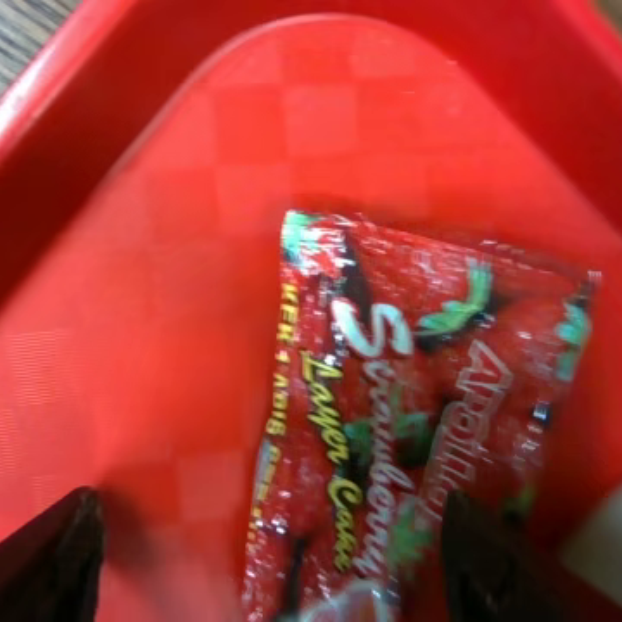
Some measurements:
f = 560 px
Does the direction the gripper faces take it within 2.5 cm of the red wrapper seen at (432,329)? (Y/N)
N
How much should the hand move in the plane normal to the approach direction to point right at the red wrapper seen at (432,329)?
To line the gripper up with the red wrapper seen at (432,329) in its own frame, it should move 2.9 cm to the right and 2.6 cm up.
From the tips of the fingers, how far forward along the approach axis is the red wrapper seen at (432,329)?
The red wrapper seen at (432,329) is 1.9 cm ahead.
